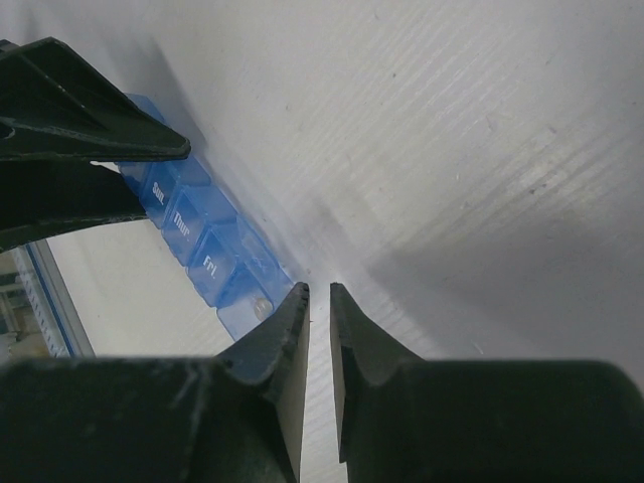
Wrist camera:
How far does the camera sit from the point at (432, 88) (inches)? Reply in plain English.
From where the picture was taken, the point at (432, 88) is about 5.6 inches away.
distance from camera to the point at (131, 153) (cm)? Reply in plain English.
The point at (131, 153) lies at roughly 19.5 centimetres from the camera.
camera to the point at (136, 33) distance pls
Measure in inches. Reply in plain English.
The distance from the camera to the point at (136, 33) is 9.8 inches.
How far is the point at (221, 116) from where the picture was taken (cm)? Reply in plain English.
Seen from the camera, the point at (221, 116) lies at a depth of 21.1 centimetres.
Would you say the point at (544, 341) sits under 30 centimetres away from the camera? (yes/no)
Yes.
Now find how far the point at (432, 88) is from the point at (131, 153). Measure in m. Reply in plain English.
The point at (432, 88) lies at a distance from the point at (131, 153) of about 0.146 metres.
